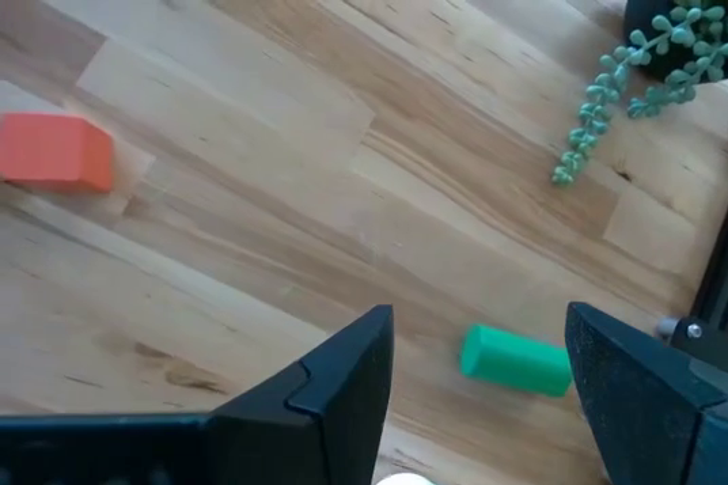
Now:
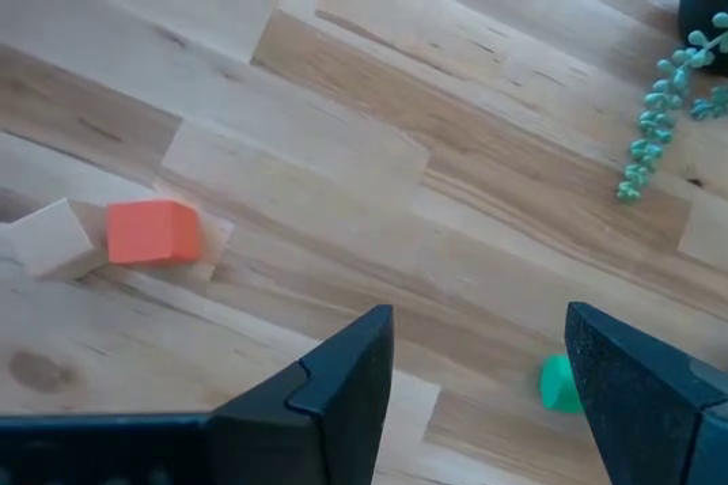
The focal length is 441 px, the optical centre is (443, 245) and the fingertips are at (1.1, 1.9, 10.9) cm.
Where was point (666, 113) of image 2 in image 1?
[604, 106]
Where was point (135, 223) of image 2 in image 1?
[36, 138]
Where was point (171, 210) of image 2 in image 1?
[83, 131]
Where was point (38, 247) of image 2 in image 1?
out of view
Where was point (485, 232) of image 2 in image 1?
[422, 200]
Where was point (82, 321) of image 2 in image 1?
out of view
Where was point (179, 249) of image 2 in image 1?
[88, 175]
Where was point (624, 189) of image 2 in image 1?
[559, 173]
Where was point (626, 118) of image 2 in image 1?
[568, 108]
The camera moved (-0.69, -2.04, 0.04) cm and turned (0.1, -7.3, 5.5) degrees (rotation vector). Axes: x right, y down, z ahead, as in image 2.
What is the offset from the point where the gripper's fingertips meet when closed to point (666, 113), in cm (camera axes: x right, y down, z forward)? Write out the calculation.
Match in image 1: (604, 106)
Lens distortion: small
Without the rotation = (604, 106) rotated by (-0.1, 7.3, -5.5) degrees = (656, 81)
Parallax in y = 81 − 113 = -32 px
Pixels from centre = 81 − 245 = -164 px
Depth = (focal length × move down − pixels from centre × move ahead) ÷ parallax = (441 × (-2.04) − (-164) × 0.04) ÷ (-32) = (-899.64 − (-6.56)) ÷ (-32) = -893.08 ÷ (-32) = 27.9 cm
Right of the camera = (x − centre x) × depth ÷ focal length = (666 − 443) × 27.9 ÷ 441 = 14.1 cm
Down from the camera = (y − centre y) × depth ÷ focal length = (113 − 245) × 27.9 ÷ 441 = -8.4 cm
From the fingertips = (right, down, depth) − fingertips = (14.1, -8.4, 27.9) − (1.1, 1.9, 10.9) = (13.0, -10.3, 17.0) cm
Would closing now pinch that exact spot? no
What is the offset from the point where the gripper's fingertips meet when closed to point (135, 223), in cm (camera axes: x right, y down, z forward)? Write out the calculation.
Match in image 1: (36, 138)
Lens distortion: small
Without the rotation = (36, 138) rotated by (-0.1, 7.3, -5.5) degrees = (122, 182)
Parallax in y = 182 − 223 = -41 px
Pixels from centre = 182 − 245 = -63 px
Depth = (focal length × move down − pixels from centre × move ahead) ÷ parallax = (441 × (-2.04) − (-63) × 0.04) ÷ (-41) = (-899.64 − (-2.52)) ÷ (-41) = -897.12 ÷ (-41) = 21.9 cm
Right of the camera ≈ -15.5 cm
Down from the camera ≈ -1.1 cm
From the fingertips = (right, down, depth) − fingertips = (-15.5, -1.1, 21.9) − (1.1, 1.9, 10.9) = (-16.6, -3.0, 11.0) cm
Would closing now pinch that exact spot? no
